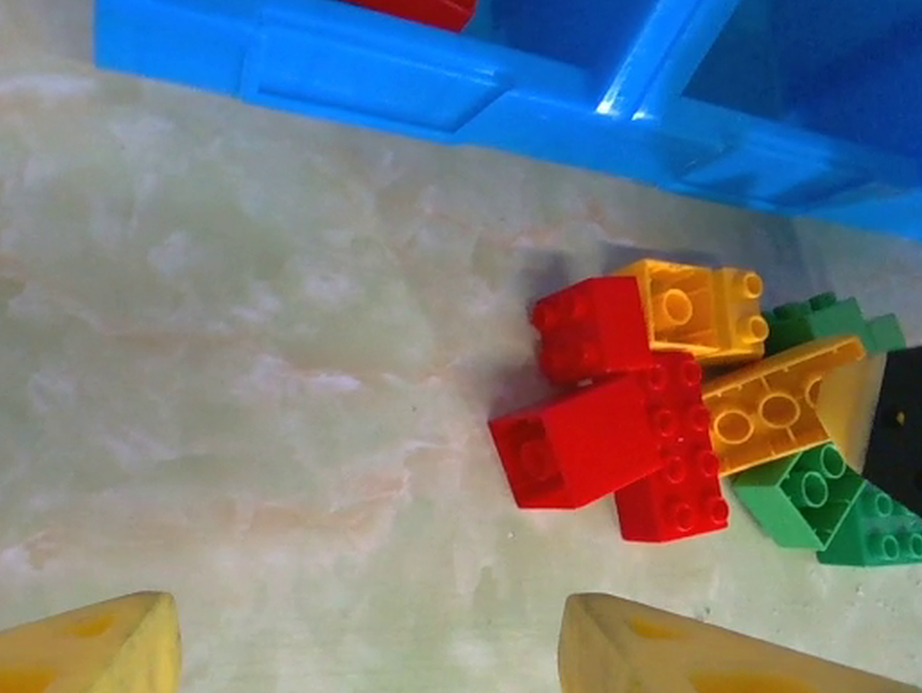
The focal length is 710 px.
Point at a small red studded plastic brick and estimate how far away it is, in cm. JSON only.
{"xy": [582, 446], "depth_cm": 21.6}
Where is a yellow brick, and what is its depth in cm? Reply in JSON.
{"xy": [761, 404], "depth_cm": 25.5}
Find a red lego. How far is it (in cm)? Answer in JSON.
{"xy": [594, 329], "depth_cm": 22.7}
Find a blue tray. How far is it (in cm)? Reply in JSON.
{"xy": [625, 54], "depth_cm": 20.0}
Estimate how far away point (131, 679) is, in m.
0.075
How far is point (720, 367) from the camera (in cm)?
27.6
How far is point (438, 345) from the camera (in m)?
0.240
